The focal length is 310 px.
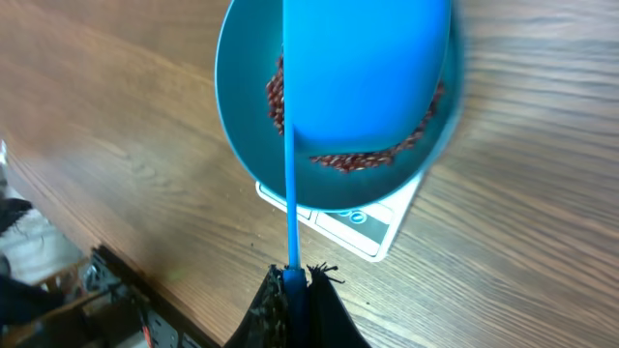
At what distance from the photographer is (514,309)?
9.90 inches

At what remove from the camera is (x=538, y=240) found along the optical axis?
0.770ft

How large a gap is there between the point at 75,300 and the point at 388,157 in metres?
0.476

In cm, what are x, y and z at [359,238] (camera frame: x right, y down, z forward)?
(4.9, 6.1, 29.2)

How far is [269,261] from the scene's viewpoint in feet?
1.234

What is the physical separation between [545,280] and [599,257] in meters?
0.038

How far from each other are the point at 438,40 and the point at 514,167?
0.142 meters

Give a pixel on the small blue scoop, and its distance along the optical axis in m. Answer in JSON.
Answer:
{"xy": [368, 68], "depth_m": 0.147}

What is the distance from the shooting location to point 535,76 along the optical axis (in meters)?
0.218

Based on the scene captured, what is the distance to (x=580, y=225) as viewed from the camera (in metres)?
0.220

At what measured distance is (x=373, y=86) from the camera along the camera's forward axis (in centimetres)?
14.9

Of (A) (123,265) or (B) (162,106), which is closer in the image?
(B) (162,106)

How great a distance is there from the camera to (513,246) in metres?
0.244

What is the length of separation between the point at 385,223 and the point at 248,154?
0.132m

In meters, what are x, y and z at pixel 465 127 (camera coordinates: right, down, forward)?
(0.125, -0.036, 0.246)

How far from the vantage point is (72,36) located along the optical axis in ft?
1.665

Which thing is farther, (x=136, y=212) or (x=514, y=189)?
(x=136, y=212)

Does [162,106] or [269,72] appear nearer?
[269,72]
